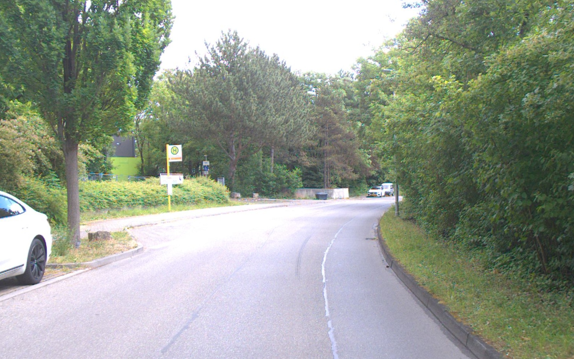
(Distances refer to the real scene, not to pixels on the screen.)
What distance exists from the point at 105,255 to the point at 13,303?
444 cm

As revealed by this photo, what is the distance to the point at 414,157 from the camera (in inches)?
785

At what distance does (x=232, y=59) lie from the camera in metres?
55.9

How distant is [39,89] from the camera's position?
12794 millimetres

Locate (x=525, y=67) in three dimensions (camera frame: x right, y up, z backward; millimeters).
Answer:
(2901, 1299, -7687)

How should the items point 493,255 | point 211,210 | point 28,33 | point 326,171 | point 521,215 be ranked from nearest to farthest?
point 521,215 → point 493,255 → point 28,33 → point 211,210 → point 326,171

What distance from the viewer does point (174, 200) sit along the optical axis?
1416 inches

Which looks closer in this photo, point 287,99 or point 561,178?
point 561,178

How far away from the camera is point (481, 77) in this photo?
9.09 metres

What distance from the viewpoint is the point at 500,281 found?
934 centimetres

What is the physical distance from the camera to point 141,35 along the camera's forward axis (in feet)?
43.2

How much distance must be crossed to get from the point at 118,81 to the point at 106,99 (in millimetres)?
1171

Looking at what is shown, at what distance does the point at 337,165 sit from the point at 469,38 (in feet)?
197

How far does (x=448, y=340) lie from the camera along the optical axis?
648 centimetres

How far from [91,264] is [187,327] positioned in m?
5.11

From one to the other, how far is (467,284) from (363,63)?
21285 mm

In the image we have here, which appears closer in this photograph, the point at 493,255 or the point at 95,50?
the point at 493,255

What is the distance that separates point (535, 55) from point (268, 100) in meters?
46.1

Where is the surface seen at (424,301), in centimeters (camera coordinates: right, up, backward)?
(194, -164, -883)

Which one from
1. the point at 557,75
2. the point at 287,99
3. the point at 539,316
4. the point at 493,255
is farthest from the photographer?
the point at 287,99

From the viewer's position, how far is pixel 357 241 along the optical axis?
18.0 m

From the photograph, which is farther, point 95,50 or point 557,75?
point 95,50

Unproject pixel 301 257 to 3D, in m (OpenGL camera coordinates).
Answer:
(0.31, -1.64, -13.74)
